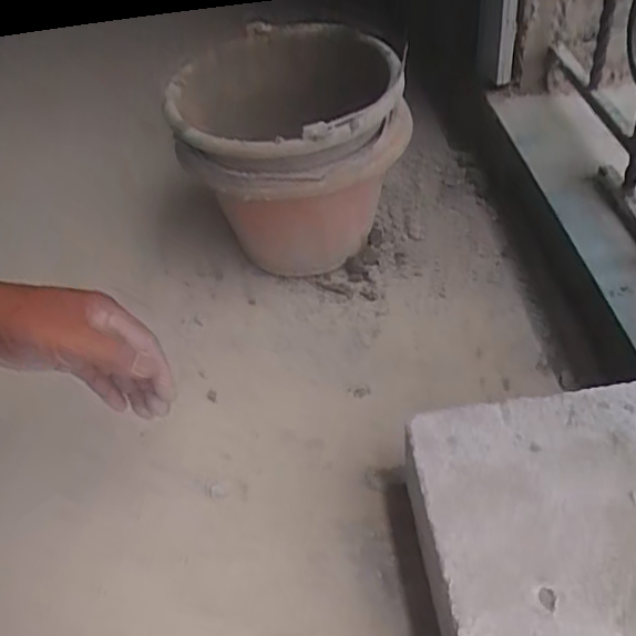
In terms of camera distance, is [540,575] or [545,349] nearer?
[540,575]

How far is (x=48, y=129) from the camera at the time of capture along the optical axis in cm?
91.3

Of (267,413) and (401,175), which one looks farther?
(401,175)

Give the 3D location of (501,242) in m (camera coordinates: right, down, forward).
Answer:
(0.215, -0.089, 0.800)

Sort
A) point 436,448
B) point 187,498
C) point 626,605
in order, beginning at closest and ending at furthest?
point 626,605
point 436,448
point 187,498

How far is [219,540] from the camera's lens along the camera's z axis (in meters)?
0.590

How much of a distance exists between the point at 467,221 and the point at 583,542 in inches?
18.52

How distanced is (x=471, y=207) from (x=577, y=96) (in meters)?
0.173

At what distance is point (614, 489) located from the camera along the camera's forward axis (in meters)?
0.466

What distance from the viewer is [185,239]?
0.819 meters

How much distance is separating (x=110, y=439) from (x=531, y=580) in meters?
0.409

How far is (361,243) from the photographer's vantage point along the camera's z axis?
0.766m

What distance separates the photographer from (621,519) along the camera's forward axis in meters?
0.454

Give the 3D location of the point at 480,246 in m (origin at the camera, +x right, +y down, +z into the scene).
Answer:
(0.195, -0.086, 0.818)

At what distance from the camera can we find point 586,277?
0.646 metres

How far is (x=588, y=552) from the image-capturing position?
443mm

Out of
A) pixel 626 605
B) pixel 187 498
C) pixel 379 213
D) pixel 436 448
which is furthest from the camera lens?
pixel 379 213

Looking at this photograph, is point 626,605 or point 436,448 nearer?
point 626,605

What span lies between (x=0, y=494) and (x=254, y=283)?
1.127 ft

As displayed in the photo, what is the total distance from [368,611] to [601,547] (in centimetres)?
18.7

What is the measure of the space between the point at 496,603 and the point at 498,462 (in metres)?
0.100

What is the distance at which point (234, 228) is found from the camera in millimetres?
783

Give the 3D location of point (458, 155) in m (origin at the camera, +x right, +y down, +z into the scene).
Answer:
(0.185, -0.215, 0.903)
